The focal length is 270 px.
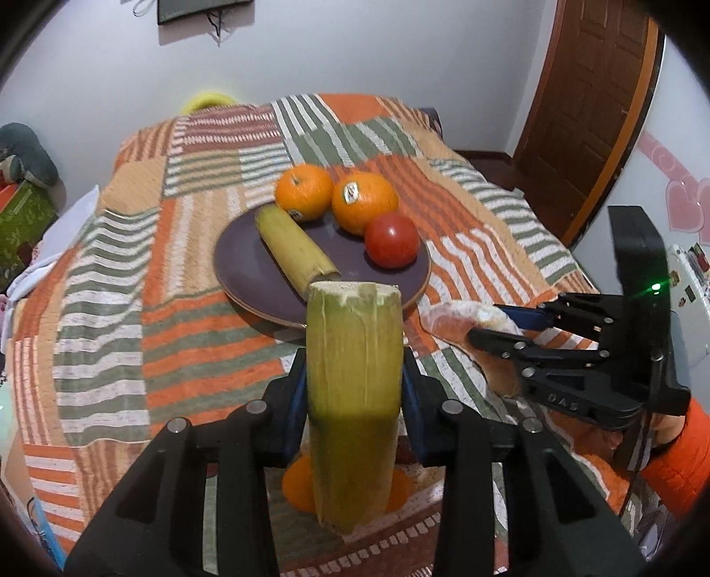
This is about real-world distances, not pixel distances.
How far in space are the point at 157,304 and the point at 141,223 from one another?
0.15m

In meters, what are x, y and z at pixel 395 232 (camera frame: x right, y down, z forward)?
(0.032, -0.044, 0.221)

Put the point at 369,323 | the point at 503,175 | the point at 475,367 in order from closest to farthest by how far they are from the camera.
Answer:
1. the point at 369,323
2. the point at 475,367
3. the point at 503,175

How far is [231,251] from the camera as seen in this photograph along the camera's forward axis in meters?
0.22

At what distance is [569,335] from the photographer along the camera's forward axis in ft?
0.72

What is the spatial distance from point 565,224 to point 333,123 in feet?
5.83

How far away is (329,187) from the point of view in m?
0.26

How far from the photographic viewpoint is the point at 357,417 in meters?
0.09

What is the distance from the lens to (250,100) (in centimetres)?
96.0

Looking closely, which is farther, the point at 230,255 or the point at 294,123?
the point at 294,123

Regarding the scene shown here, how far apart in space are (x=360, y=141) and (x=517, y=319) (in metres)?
0.35

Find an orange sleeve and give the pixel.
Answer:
(678, 456)

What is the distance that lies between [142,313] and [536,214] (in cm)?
189.0

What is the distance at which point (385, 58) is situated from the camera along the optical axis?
100.0 centimetres

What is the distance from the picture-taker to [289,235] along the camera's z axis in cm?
21.1

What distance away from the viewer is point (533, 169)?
5.337 feet

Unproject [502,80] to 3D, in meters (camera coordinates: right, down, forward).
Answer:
(1.000, -1.401, 1.255)

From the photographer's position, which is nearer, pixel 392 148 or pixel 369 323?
pixel 369 323
